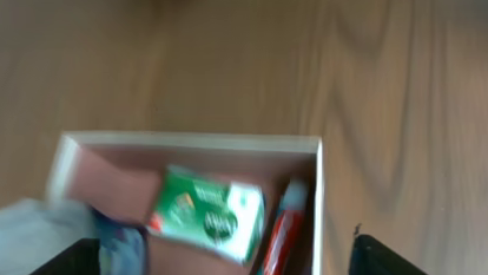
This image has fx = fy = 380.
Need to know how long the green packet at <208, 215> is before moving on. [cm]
Approx. 8.9 cm.
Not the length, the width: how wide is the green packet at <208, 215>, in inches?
Approx. 2.1 in.
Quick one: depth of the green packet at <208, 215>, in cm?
Approx. 30.6 cm.
